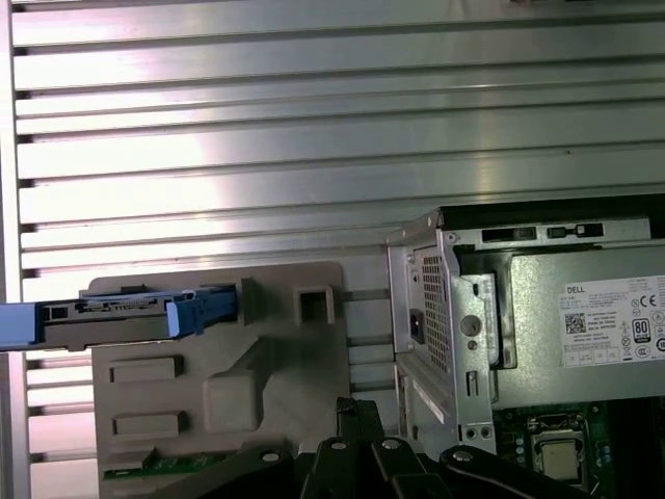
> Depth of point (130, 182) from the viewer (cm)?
The depth is 36.3 cm.
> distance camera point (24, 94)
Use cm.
It's about 36.4 cm away.
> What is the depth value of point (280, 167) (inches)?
Depth: 14.4 in.
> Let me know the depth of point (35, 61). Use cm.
About 36.5 cm from the camera.
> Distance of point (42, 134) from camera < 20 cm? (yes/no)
no
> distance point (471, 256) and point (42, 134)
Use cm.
Close to 38.2 cm.
